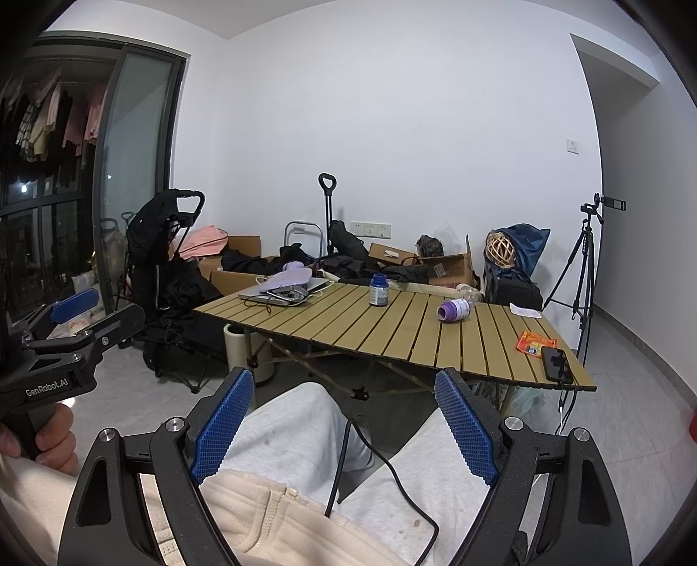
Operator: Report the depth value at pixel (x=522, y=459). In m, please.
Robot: approximately 0.055m
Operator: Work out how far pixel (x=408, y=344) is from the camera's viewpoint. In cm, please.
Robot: approximately 62.9cm
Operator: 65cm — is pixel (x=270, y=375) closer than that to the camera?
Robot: no
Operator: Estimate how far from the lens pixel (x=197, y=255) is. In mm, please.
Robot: approximately 1644mm
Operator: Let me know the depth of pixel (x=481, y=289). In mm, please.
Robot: approximately 1087mm
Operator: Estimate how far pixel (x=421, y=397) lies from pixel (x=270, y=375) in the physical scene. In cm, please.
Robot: approximately 72.6cm
